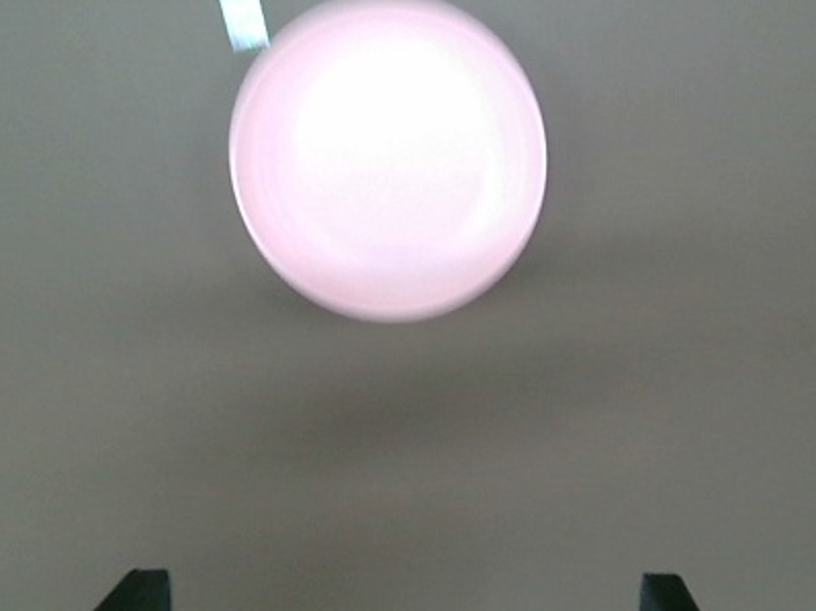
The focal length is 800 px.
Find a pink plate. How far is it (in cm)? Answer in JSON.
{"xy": [391, 148], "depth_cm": 50.7}
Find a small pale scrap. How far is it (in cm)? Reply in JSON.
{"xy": [240, 5], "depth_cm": 49.1}
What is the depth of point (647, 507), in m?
0.590
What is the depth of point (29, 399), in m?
0.537
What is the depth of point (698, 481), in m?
0.589
